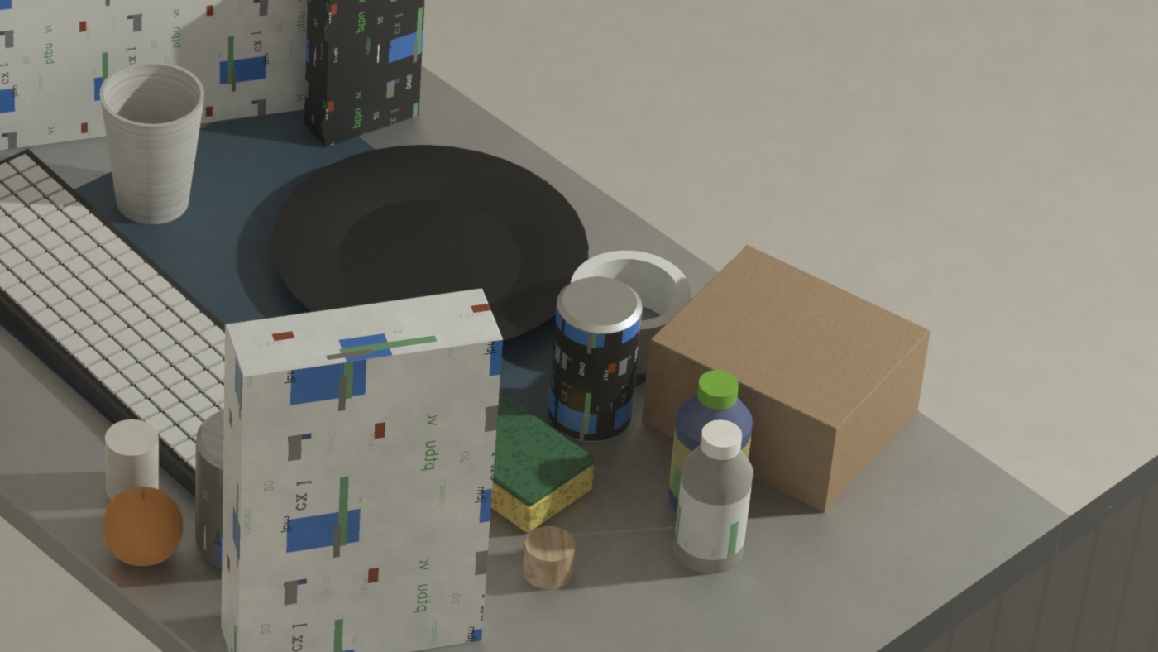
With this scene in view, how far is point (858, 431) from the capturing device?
3291 millimetres

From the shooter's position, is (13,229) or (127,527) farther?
(13,229)

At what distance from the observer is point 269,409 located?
9.700 ft

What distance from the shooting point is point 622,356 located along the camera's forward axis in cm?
328.6

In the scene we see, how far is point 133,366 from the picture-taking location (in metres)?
3.350

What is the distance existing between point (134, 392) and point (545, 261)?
1.226ft

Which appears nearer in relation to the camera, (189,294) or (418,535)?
(418,535)

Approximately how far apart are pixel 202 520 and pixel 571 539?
27.8 cm

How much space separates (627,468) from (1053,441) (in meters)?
1.320

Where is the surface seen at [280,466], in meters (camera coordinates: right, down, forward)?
(-0.210, 0.099, 2.996)

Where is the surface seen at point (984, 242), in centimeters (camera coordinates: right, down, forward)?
(45.8, -9.4, 480.1)

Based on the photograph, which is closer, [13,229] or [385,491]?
[385,491]

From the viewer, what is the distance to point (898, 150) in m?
4.917

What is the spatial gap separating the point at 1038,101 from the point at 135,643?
1369 millimetres

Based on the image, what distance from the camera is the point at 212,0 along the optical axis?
138.92 inches

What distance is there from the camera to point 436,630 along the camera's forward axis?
3.152m

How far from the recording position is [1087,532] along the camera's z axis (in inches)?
122.61
